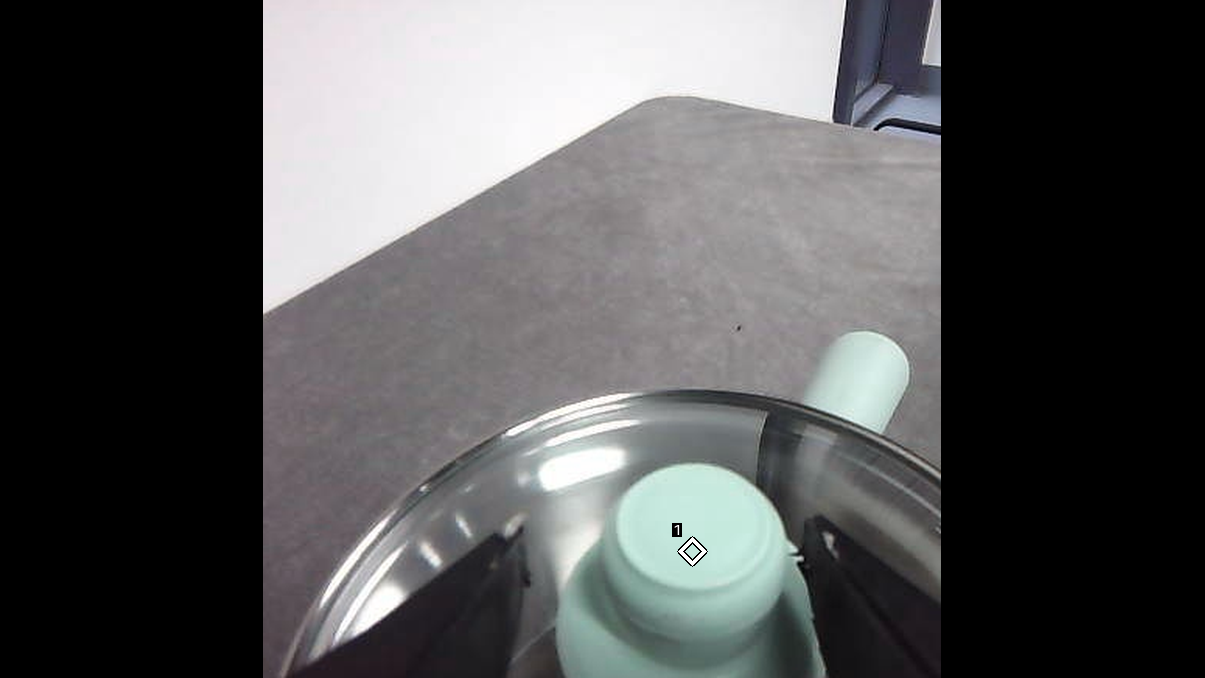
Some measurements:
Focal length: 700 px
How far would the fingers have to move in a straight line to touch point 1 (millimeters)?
Around 13 mm

